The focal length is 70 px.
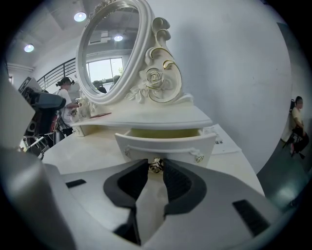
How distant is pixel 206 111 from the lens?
0.37 m

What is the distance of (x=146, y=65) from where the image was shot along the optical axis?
202 mm

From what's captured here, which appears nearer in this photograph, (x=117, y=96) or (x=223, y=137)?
(x=223, y=137)

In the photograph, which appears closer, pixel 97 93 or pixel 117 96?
pixel 117 96

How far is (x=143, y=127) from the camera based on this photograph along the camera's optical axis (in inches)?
5.39

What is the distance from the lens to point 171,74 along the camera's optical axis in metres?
0.20

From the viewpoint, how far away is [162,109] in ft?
0.75

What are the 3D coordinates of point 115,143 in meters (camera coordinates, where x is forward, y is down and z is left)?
(0.248, 0.070, 0.153)

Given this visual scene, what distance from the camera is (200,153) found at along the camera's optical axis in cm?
10.2

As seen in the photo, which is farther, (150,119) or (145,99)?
(145,99)

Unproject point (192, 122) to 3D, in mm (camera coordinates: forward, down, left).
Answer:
(115, -3, -60)

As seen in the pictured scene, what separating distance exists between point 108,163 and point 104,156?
0.04m

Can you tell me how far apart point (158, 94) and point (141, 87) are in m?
0.07

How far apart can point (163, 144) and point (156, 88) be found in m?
0.18

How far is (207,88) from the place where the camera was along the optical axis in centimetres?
32.1

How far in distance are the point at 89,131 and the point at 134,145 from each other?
42.8 cm

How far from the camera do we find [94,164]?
0.16 m
